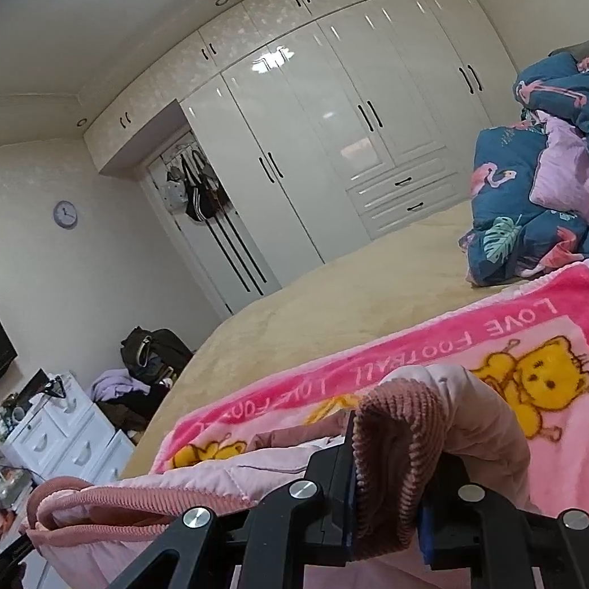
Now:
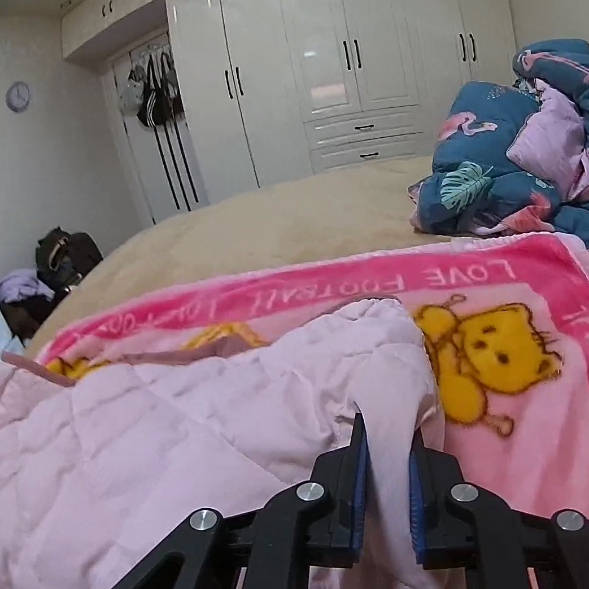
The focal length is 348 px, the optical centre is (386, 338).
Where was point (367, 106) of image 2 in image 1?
[399, 161]
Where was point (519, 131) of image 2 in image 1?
[535, 173]
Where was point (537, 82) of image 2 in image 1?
[539, 113]
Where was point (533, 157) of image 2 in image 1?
[553, 195]
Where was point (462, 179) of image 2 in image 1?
[499, 234]
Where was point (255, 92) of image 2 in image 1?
[293, 171]
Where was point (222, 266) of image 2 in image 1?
[317, 347]
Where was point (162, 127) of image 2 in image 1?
[213, 219]
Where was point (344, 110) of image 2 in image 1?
[379, 170]
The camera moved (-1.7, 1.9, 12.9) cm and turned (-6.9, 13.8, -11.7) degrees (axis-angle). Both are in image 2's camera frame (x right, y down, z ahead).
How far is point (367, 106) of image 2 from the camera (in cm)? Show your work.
Match in image 1: (399, 161)
Lens distortion: too large to triangulate
Depth by eye ≈ 196.3 cm
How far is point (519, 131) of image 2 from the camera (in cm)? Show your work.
Match in image 1: (535, 173)
Lens distortion: too large to triangulate
Depth by eye ≈ 60.0 cm
